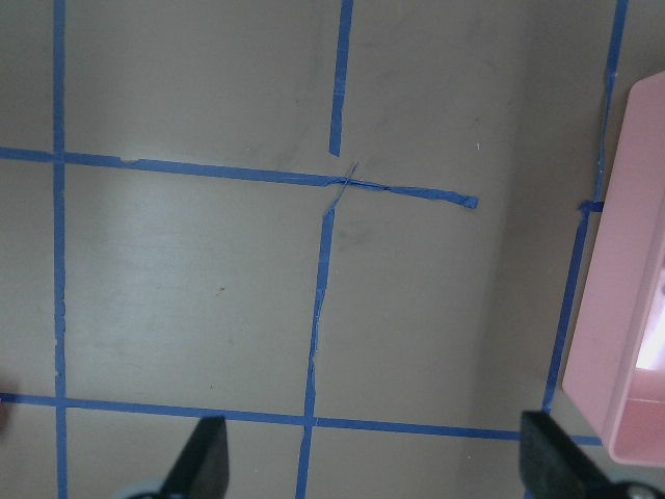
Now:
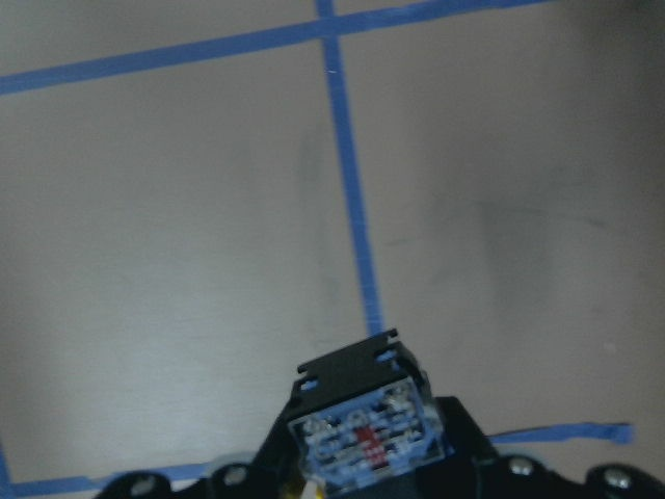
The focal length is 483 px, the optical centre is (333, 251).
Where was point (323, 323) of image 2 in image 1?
[305, 87]
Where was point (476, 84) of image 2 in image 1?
out of view
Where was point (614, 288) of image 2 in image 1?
[487, 109]
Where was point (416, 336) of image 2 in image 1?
[361, 110]
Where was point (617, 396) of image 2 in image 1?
[473, 179]
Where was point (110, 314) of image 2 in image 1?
[165, 45]
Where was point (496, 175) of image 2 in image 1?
[434, 17]
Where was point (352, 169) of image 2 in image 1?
out of view
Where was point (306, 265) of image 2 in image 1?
[303, 45]
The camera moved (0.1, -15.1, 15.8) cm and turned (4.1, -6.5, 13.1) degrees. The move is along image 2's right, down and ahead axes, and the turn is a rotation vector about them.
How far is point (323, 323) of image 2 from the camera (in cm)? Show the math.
Match in image 1: (305, 87)
Lens distortion: small
Without the rotation = (305, 87) rotated by (-4.1, 6.5, -13.1) degrees = (328, 129)
Disparity in y = 129 - 323 = -194 px
Pixels from centre = 129 - 251 = -122 px
Depth = (focal length * move down - pixels from centre * move ahead) / disparity = (483 * (-15.1) - (-122) * 15.8) / (-194) = (-7293.3 - (-1927.6)) / (-194) = -5365.7 / (-194) = 27.7 cm
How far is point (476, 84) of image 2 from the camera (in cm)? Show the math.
Match in image 1: out of view, so can't triangulate
Estimated depth ~ 25.7 cm
